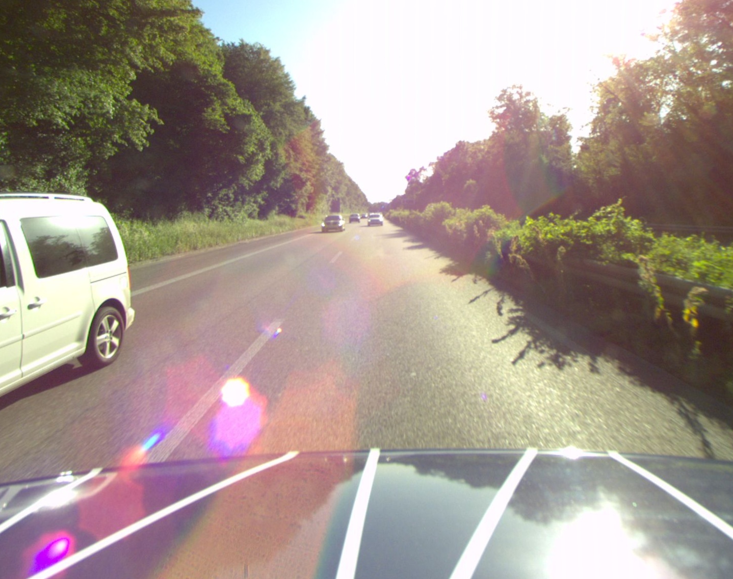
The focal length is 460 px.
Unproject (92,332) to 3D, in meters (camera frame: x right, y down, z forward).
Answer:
(-2.75, 0.40, 4.84)

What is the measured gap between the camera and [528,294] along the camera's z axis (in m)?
8.70

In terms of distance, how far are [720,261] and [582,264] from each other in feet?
5.54

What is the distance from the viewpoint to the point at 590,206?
4168 centimetres

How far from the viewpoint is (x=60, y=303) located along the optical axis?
4.37 meters

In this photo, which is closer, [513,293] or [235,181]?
[513,293]

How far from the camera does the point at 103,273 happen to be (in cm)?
505

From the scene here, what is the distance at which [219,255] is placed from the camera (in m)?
19.4

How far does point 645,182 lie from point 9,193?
120ft

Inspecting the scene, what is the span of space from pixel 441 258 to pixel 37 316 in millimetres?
12964

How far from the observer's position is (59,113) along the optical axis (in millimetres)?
14570

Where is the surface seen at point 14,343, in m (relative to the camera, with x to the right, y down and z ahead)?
(-2.77, 0.40, 3.83)

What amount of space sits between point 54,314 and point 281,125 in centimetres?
4863

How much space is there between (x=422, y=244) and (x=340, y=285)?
39.6 ft

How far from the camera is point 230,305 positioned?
900 cm

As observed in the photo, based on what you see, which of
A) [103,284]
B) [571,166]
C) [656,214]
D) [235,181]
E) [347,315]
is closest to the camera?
[103,284]

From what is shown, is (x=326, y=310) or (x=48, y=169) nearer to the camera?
(x=326, y=310)

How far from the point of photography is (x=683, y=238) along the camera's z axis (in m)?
25.1

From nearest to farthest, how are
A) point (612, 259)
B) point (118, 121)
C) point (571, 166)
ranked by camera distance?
point (612, 259) → point (118, 121) → point (571, 166)

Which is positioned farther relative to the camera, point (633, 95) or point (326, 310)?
point (633, 95)

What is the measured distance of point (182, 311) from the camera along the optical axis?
28.0ft

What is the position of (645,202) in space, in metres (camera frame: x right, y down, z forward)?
(19.78, -6.21, 31.93)

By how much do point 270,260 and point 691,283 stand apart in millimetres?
13638
